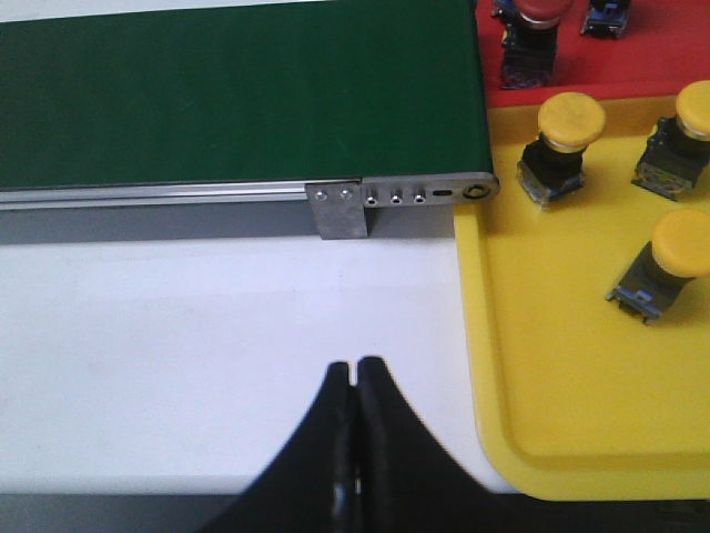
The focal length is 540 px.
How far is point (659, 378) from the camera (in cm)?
31.8
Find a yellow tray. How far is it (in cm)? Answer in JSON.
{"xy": [592, 396], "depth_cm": 31.7}
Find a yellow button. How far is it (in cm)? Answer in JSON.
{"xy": [681, 233], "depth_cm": 27.4}
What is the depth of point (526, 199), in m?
0.38
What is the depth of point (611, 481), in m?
0.27
